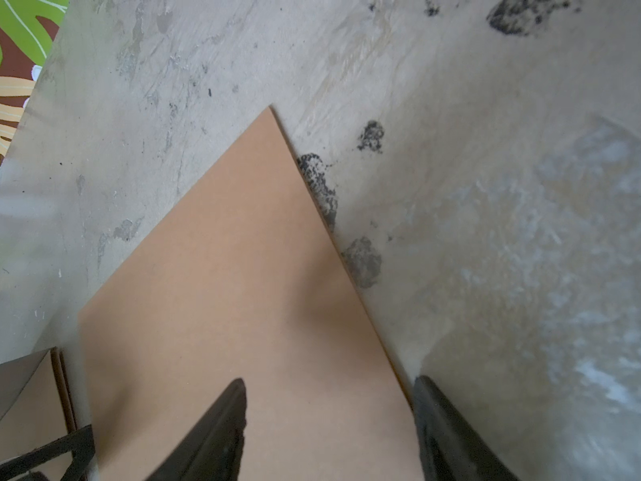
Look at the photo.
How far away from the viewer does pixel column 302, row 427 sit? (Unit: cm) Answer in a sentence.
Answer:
Pixel column 302, row 427 is at a depth of 11.9 centimetres.
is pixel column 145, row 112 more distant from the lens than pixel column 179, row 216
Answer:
Yes
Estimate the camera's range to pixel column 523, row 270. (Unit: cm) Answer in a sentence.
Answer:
The camera's distance to pixel column 523, row 270 comes out to 8.3 centimetres.
